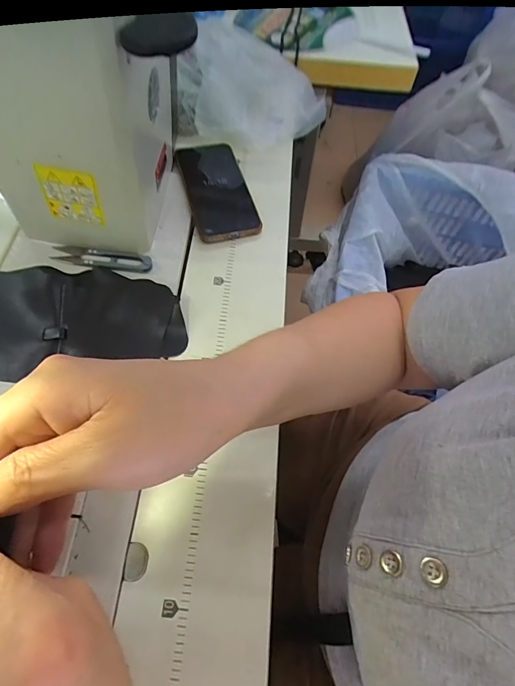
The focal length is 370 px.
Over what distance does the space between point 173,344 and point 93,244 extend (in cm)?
14.6

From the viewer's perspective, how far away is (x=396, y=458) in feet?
0.744

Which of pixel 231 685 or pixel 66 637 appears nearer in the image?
pixel 66 637

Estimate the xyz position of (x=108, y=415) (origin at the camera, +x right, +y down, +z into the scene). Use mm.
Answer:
(-55, 27, 138)

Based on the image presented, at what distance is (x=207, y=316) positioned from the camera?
15.47 inches

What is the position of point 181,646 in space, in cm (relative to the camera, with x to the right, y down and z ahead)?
(-5.4, 21.6, 26.5)

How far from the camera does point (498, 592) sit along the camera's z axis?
0.162m

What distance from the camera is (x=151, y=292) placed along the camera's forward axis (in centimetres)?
37.1

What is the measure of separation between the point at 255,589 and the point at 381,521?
0.130 metres

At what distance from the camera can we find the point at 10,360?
333mm

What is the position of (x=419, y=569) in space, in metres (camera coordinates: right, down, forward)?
(0.083, 0.116, 0.190)

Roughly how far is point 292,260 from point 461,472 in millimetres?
1224

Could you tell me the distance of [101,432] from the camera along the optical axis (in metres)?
0.135

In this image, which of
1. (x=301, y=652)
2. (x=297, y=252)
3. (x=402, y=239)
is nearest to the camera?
(x=301, y=652)

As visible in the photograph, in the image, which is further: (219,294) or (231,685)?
(219,294)

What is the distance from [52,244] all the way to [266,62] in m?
0.376

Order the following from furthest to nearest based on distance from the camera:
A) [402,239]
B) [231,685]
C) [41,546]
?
[402,239] > [231,685] > [41,546]

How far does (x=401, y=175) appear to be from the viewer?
77.8cm

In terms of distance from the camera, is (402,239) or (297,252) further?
(297,252)

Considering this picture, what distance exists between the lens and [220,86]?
1.510ft

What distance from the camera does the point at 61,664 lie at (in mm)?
96

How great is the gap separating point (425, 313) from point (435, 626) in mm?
185
